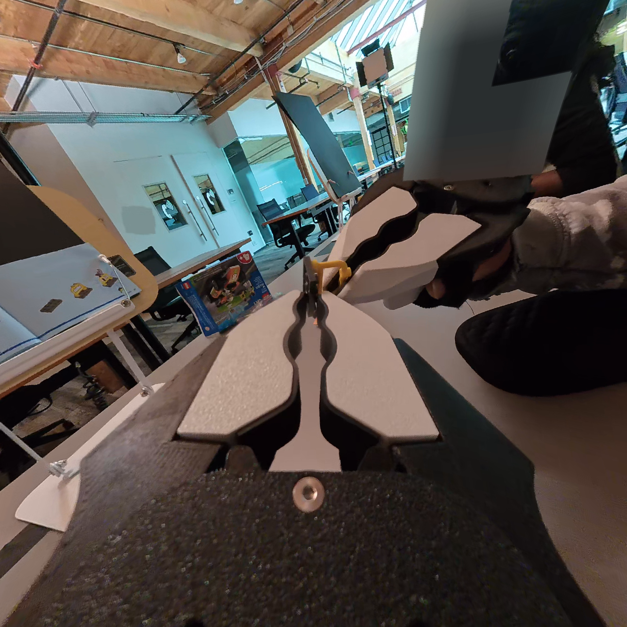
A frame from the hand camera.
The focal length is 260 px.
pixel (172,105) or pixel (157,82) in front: pixel (157,82)
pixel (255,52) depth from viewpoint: 14 ft
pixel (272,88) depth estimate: 16 ft
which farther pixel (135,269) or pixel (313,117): pixel (313,117)
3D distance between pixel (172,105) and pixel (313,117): 18 ft
